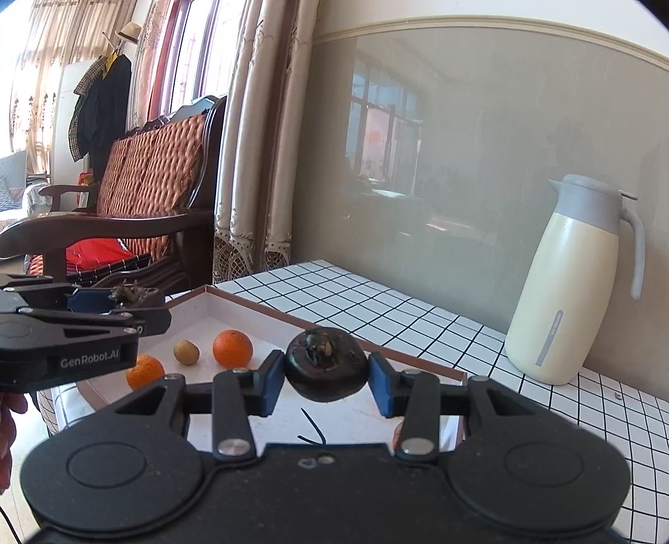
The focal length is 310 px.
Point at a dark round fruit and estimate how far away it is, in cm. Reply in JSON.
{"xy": [328, 367], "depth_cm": 13.1}
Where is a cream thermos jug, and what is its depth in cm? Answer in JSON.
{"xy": [565, 295], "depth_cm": 30.0}
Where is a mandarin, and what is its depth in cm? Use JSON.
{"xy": [231, 348], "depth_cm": 30.2}
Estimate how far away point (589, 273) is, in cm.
27.7
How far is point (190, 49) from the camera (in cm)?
146.0
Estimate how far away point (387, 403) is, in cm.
9.8
